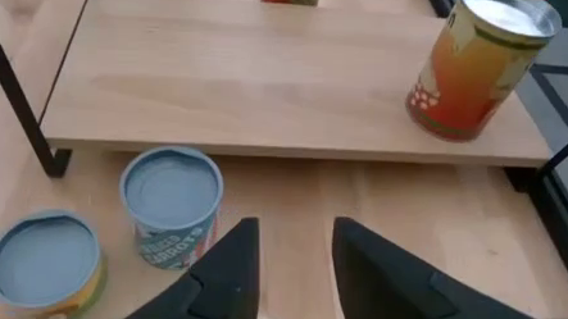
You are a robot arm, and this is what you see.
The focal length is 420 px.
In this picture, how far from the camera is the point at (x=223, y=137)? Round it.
~0.31 m

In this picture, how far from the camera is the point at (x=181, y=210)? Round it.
~0.26 m

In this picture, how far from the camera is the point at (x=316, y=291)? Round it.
~0.29 m

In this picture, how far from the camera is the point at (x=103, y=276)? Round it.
~0.26 m

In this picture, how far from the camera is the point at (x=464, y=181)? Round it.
~0.38 m

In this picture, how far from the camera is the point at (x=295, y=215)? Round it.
~0.33 m

